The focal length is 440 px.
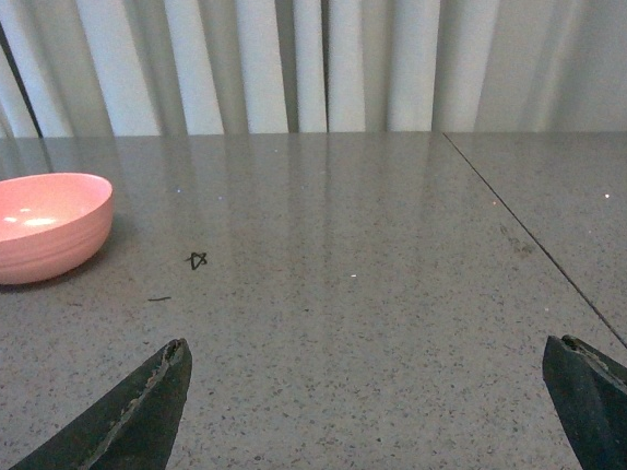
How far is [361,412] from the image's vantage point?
22.8cm

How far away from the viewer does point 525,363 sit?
25.7 centimetres

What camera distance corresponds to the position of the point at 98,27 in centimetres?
65.0

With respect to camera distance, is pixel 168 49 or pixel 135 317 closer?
pixel 135 317

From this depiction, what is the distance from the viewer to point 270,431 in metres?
0.219

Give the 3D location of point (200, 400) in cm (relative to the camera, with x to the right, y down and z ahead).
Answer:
(-6.2, 9.2, 23.7)

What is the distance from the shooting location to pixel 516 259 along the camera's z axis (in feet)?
1.189

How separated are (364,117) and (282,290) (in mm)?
473

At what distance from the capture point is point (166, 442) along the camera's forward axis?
87mm

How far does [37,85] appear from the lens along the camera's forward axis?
2.284 ft

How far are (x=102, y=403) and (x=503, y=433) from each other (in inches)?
8.10

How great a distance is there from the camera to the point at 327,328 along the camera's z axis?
289 mm

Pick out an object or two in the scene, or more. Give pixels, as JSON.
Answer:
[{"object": "bowl", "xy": [34, 226]}]

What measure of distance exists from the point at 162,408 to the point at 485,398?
203 mm

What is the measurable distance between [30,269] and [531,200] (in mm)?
472

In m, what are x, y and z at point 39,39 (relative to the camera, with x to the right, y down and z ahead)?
(-0.417, -0.297, 0.673)

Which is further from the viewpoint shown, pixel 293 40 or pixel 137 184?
pixel 293 40
